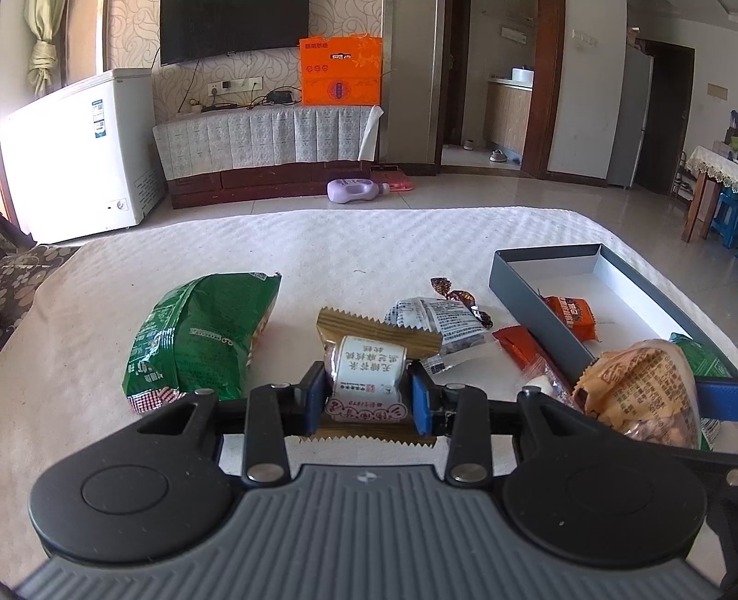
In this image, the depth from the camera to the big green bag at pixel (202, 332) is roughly 0.202 m.
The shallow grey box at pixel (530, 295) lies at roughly 0.279 m from the camera.
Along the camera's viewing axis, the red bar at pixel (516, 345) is 0.268 m out.
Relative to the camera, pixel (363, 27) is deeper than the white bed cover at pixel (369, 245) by 1.295 m.
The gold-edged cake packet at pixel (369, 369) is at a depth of 0.141 m.
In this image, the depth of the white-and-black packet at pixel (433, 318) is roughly 0.252 m.
